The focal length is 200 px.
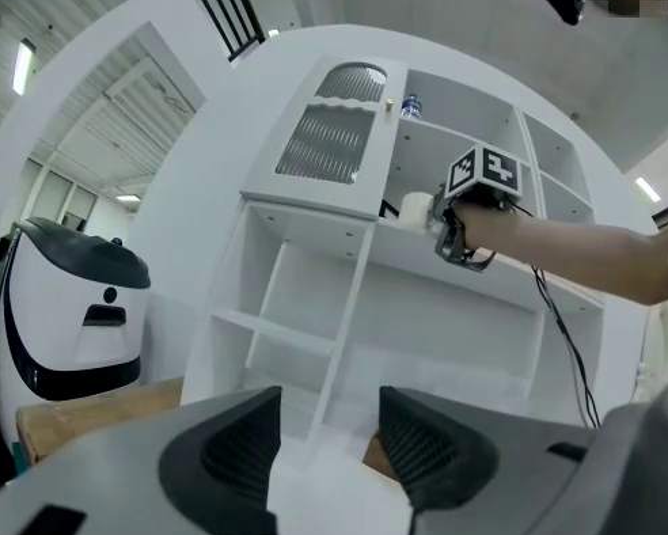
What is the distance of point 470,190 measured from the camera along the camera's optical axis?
0.27 metres

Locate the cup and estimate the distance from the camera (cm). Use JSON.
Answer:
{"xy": [416, 207], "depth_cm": 41.5}

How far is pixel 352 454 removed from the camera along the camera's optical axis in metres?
0.36

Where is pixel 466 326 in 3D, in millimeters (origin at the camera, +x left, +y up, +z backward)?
(-422, -179, -572)

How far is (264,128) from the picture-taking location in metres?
0.95

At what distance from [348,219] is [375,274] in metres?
0.30

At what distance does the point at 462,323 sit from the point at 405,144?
563 millimetres

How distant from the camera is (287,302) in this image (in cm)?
65.1

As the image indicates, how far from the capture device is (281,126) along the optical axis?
1.512 feet

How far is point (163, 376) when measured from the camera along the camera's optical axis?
2.142ft

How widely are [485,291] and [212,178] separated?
1245mm

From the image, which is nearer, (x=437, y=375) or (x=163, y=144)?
(x=437, y=375)

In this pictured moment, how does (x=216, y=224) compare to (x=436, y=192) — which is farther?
(x=216, y=224)

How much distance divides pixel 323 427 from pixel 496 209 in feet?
2.03

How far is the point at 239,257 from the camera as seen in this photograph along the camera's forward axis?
16.83 inches

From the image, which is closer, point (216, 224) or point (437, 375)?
point (437, 375)

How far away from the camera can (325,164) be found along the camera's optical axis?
0.42 meters

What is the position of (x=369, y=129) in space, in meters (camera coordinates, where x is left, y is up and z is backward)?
(-0.085, 0.326, -0.441)
